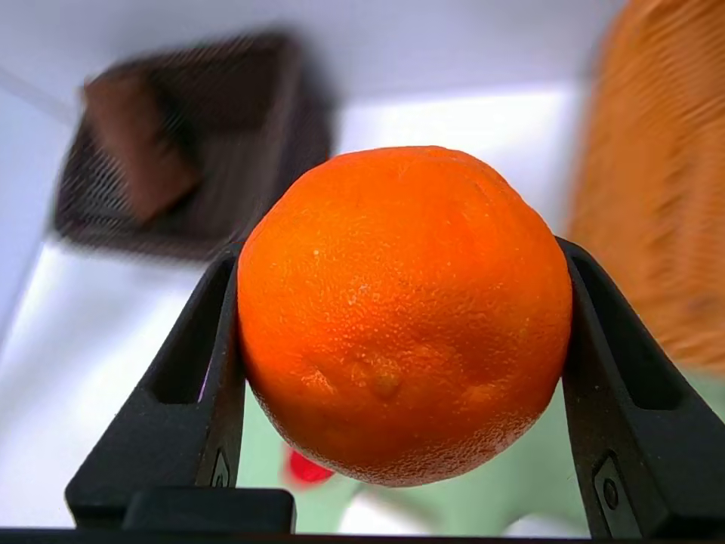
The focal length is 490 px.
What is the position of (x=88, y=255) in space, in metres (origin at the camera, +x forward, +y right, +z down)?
(0.637, -0.360, -0.022)

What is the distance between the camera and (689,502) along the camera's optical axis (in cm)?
6.7

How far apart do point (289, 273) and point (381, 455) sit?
0.038 m

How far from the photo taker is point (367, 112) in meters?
0.474

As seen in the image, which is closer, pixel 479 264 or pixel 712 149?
pixel 479 264

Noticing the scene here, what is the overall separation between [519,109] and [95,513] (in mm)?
403

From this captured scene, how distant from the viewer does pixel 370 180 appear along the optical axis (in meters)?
0.096

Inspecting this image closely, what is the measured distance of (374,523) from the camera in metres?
0.304

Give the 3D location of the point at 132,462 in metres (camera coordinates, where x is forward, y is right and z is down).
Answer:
(0.072, -0.035, 0.028)

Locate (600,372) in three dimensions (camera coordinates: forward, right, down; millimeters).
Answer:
(90, 43, 18)

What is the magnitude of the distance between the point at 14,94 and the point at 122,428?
2.622 feet

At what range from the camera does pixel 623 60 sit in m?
0.260

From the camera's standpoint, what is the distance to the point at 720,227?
279mm

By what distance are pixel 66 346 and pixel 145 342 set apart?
0.479 ft

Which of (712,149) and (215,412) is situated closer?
(215,412)

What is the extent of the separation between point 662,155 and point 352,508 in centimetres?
29.1

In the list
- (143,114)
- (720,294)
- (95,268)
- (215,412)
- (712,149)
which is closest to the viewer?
(215,412)

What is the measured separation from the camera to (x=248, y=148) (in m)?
0.529

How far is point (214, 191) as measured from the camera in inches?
20.79

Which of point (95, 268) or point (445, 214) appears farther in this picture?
point (95, 268)

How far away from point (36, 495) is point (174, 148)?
0.401 metres

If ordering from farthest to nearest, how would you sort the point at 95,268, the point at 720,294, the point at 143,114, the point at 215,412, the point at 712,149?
the point at 95,268 → the point at 143,114 → the point at 712,149 → the point at 720,294 → the point at 215,412

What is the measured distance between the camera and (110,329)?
0.554 metres
